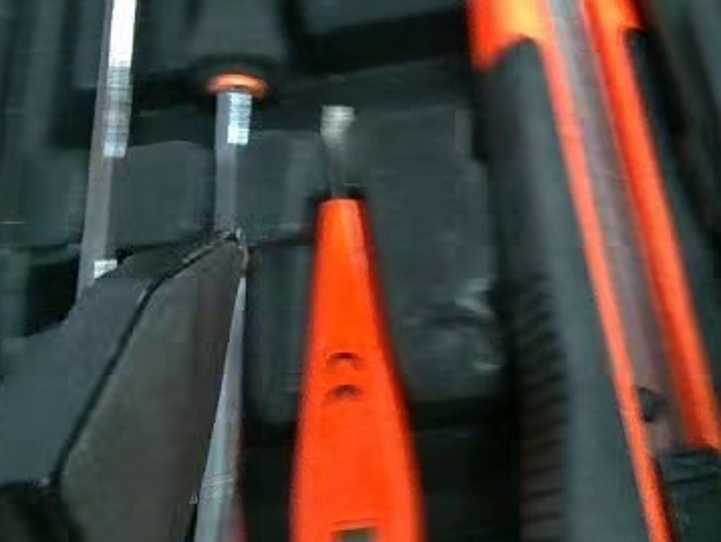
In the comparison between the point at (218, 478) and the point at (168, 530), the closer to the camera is the point at (168, 530).
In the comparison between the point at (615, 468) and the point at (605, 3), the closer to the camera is the point at (615, 468).
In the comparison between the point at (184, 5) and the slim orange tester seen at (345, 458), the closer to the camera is the slim orange tester seen at (345, 458).
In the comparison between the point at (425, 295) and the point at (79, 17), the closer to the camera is the point at (425, 295).
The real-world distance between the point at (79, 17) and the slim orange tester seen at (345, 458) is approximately 10.5 centimetres.
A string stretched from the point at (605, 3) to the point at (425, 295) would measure 6.0 centimetres.
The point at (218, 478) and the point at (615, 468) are 5.7 centimetres apart.
